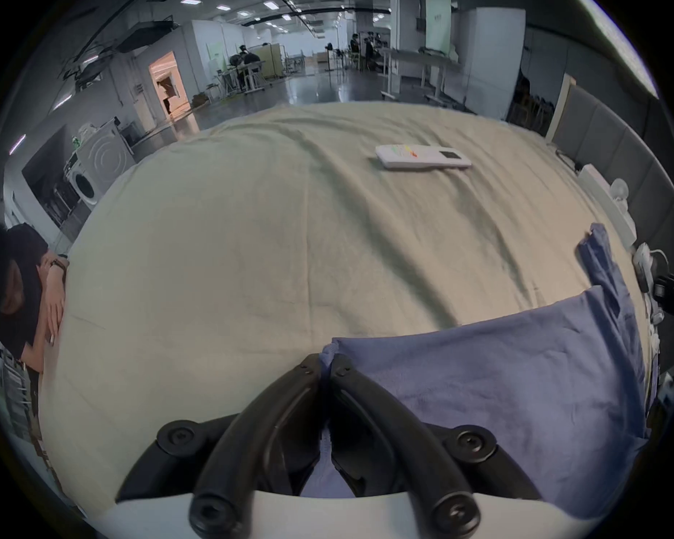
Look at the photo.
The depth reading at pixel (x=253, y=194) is 232 millimeters.
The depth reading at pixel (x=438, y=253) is 173 millimeters.
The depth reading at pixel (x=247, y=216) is 212 millimeters.
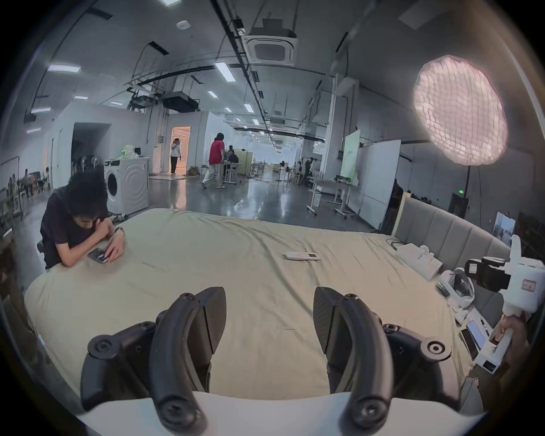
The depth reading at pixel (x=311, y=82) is 4694 millimeters.
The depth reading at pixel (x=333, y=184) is 3222 millimeters.
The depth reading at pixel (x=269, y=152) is 6963 millimeters.
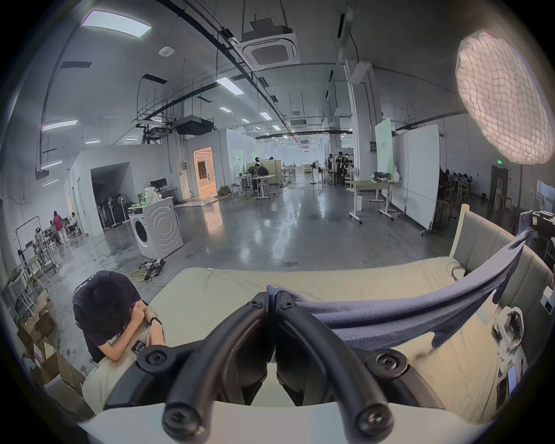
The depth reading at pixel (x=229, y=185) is 6613 millimeters.
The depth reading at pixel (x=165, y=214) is 2076 millimeters.
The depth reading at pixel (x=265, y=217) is 3586 millimeters.
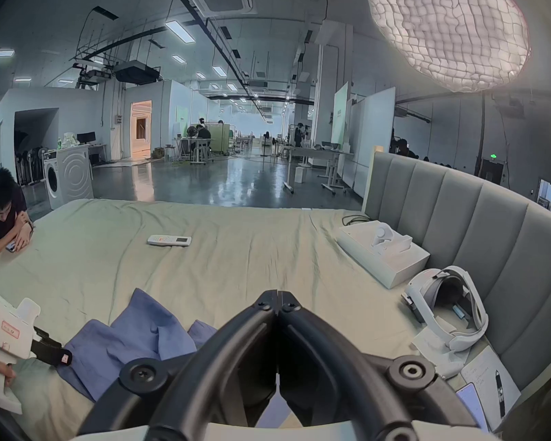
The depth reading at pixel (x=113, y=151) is 5209 millimeters.
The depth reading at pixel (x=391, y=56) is 4258 millimeters.
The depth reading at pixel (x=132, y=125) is 5485 millimeters.
